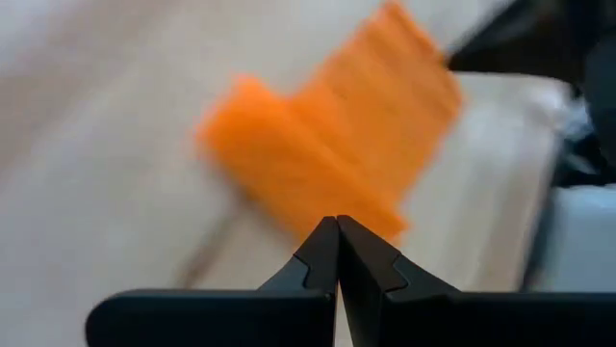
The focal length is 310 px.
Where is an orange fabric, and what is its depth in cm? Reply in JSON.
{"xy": [306, 187], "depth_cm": 17.3}
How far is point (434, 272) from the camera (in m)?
0.215
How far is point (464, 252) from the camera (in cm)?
23.0
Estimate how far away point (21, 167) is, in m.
0.122
